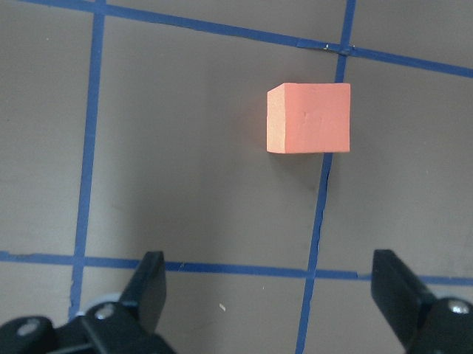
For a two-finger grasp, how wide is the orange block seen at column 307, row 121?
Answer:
8.0 cm
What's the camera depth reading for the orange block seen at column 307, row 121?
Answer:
29.9 cm
